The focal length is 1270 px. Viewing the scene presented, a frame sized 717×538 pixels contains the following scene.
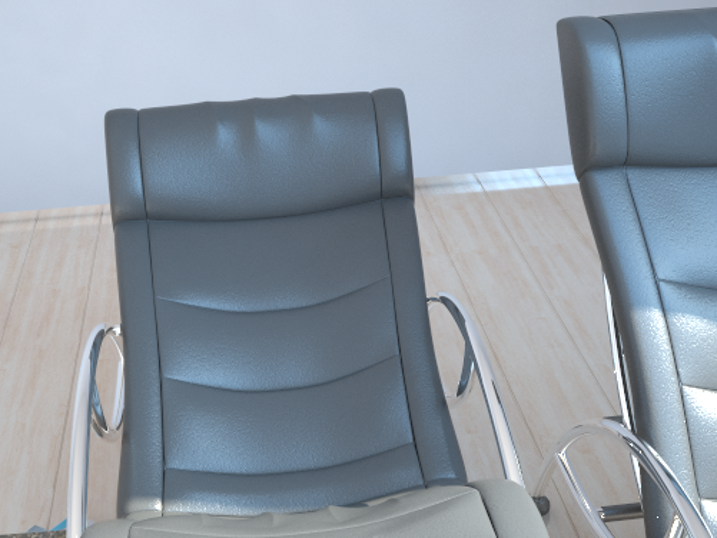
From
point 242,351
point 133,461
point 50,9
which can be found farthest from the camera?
point 50,9

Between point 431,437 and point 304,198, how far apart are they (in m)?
0.68

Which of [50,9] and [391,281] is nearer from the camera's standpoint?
[391,281]

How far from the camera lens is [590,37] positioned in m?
2.42

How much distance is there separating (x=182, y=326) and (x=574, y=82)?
1.01m

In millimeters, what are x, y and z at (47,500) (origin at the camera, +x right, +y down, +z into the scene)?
(-782, 579, 3256)

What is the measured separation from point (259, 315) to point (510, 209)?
212 centimetres

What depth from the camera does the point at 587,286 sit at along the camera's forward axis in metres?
4.21

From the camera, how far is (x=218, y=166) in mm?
3005

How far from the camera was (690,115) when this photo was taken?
2.46 meters

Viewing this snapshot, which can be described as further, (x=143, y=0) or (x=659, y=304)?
(x=143, y=0)

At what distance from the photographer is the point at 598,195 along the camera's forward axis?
8.08 feet

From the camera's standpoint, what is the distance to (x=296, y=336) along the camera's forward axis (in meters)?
2.84

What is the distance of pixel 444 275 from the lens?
4.33 metres

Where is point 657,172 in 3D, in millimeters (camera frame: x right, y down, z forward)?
(590, -191, 2500)

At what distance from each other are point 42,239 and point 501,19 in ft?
6.33

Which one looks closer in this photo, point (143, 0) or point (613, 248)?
point (613, 248)

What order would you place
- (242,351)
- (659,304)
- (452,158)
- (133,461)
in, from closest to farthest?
(659,304) < (133,461) < (242,351) < (452,158)

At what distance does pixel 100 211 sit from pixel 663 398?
10.0 ft

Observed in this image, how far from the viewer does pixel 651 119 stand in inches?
96.1

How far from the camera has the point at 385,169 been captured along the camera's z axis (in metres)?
3.01

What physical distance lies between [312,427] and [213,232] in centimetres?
55

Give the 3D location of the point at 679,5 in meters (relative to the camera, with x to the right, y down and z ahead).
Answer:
(1.25, -1.03, 4.88)
